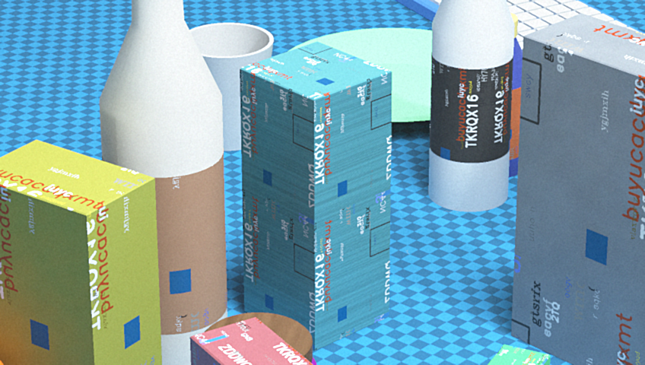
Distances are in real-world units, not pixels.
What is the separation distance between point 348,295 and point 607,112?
0.226 metres

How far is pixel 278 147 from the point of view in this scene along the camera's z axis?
4.602 feet

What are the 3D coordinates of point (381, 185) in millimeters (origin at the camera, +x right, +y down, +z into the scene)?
(39, 2, 1431)

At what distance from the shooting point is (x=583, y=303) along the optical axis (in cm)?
139.8

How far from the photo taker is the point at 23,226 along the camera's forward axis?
1.275 metres

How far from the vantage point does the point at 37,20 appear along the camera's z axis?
1.983 metres

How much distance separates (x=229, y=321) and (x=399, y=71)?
65.8cm

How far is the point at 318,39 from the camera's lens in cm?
188.7

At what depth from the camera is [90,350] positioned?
1.279 metres

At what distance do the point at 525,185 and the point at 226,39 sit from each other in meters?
0.418

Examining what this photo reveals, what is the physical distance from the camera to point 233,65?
1.684 meters

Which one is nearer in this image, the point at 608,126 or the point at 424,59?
the point at 608,126

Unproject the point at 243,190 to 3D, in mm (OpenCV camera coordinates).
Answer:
(-53, 5, 1445)

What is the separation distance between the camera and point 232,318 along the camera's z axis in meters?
1.242

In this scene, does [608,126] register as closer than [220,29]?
Yes

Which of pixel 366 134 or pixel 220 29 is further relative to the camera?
pixel 220 29

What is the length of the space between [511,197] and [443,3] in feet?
0.544
